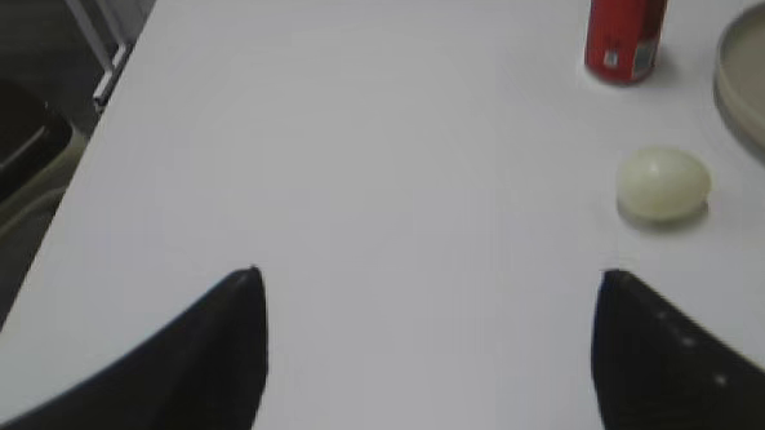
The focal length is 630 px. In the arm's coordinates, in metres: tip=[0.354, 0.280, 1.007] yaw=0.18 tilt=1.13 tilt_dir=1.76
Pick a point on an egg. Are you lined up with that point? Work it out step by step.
Egg: pixel (663, 182)
Where the gripper would land if it went straight down: below the image
Offset right in the image ~ 0.148 m
Offset up in the image ~ 0.206 m
Image right, in the arm's axes = (cos(yaw), sin(yaw)) = (cos(0.18), sin(0.18)) = (0.984, 0.179)
Image up, in the arm's axes = (-sin(yaw), cos(yaw)) = (-0.179, 0.984)
Move = offset right * image right + offset up * image up = 0.148 * (0.984, 0.179) + 0.206 * (-0.179, 0.984) = (0.109, 0.229) m
Goal = tip + move = (0.354, 0.280) + (0.109, 0.229) = (0.463, 0.509) m
Length of the move = sqrt(0.109**2 + 0.229**2) = 0.254 m
Lined up (within 0.02 m)? 0.254 >= 0.02, so no
